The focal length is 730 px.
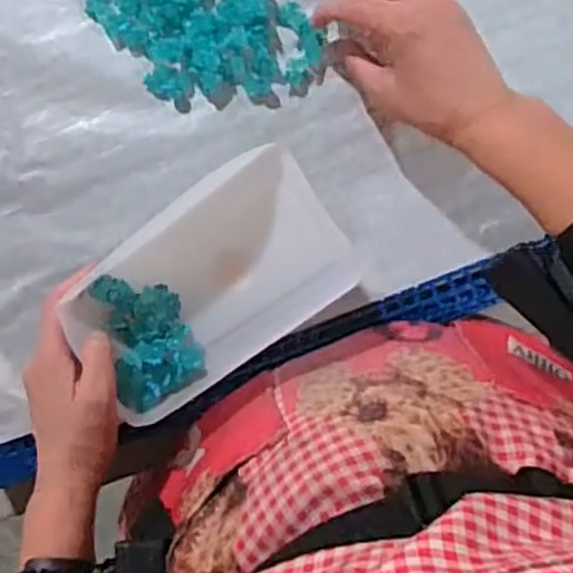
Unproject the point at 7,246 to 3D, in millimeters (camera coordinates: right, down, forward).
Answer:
(-197, -28, 497)

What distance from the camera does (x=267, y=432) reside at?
424mm

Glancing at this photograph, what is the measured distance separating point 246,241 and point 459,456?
0.605 feet

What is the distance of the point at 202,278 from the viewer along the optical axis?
0.483 m

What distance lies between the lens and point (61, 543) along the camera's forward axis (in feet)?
1.376

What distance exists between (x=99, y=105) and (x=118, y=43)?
0.045 meters

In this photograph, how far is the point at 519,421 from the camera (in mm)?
406

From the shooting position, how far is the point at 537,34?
20.52 inches

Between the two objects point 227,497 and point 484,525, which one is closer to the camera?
point 484,525

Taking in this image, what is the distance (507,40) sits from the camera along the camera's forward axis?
0.523 m

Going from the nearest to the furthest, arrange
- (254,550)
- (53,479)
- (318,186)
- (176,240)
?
(254,550) → (53,479) → (176,240) → (318,186)

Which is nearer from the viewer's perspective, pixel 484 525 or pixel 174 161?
pixel 484 525

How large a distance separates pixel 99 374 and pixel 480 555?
24.5 centimetres

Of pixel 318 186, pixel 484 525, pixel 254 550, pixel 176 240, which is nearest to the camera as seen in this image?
pixel 484 525

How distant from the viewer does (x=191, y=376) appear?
0.492 m

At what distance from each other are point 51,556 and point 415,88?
0.347 metres

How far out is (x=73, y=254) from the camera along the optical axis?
0.505 metres

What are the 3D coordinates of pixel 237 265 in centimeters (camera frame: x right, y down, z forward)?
(-3.3, -1.4, 47.8)

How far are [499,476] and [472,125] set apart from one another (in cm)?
19.7

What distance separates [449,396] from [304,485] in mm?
95

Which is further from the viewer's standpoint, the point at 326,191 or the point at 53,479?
the point at 326,191

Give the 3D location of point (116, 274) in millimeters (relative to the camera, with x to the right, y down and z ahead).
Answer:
(-116, -8, 486)

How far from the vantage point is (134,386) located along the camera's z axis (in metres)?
0.484
